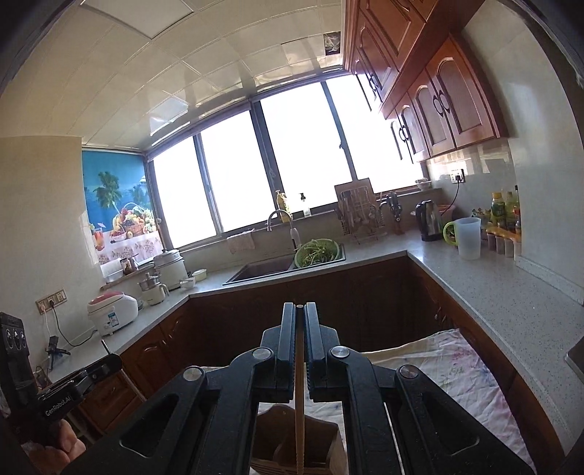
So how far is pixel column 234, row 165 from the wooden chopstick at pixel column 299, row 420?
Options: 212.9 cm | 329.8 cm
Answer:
212.9 cm
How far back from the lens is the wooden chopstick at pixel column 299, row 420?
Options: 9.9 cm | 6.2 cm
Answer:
9.9 cm
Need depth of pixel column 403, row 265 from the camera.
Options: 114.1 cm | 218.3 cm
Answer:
114.1 cm
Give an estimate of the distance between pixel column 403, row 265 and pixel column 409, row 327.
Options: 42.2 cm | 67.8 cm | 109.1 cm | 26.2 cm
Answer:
42.2 cm
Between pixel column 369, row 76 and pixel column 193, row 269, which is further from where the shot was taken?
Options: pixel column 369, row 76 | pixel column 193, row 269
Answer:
pixel column 193, row 269
